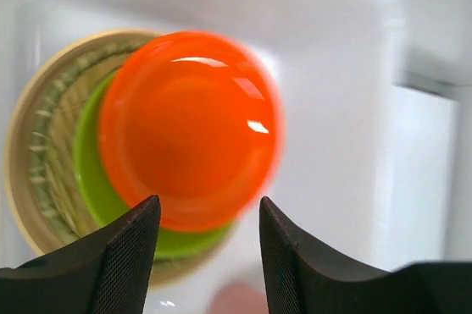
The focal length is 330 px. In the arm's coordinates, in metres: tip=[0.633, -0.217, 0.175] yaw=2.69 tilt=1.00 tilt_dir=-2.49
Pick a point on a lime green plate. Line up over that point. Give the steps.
Lime green plate: at (105, 206)
Spot straight below the gripper: (132, 182)
Offset right in the picture ≈ -0.018 m
Offset up in the picture ≈ -0.015 m
Picture right, in the arm's axes = (cos(yaw), sin(yaw)) = (cos(2.69), sin(2.69)) = (-0.900, 0.436)
Picture up, in the arm's axes = (-sin(yaw), cos(yaw)) = (-0.436, -0.900)
Move = offset right · picture right + offset up · picture up = -0.018 · (-0.900, 0.436) + (-0.015) · (-0.436, -0.900) = (0.023, 0.006) m
New position = tip + move = (0.633, -0.217) + (0.023, 0.006) = (0.656, -0.211) m
Length of the move = √(0.023² + 0.006²) = 0.024 m
Lined up to begin with (within 0.02 m)? 0.024 ≥ 0.02, so no
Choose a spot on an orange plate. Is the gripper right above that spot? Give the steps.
Orange plate: at (190, 119)
Spot straight below the gripper: (132, 182)
Offset right in the picture ≈ 0.043 m
Offset up in the picture ≈ 0.044 m
Picture right, in the arm's axes = (cos(yaw), sin(yaw)) = (cos(2.69), sin(2.69)) = (-0.900, 0.436)
Picture up, in the arm's axes = (-sin(yaw), cos(yaw)) = (-0.436, -0.900)
Move = offset right · picture right + offset up · picture up = 0.043 · (-0.900, 0.436) + 0.044 · (-0.436, -0.900) = (-0.058, -0.021) m
New position = tip + move = (0.633, -0.217) + (-0.058, -0.021) = (0.575, -0.238) m
Length of the move = √((-0.058)² + (-0.021)²) = 0.062 m
Lined up (within 0.02 m)? 0.062 ≥ 0.02, so no
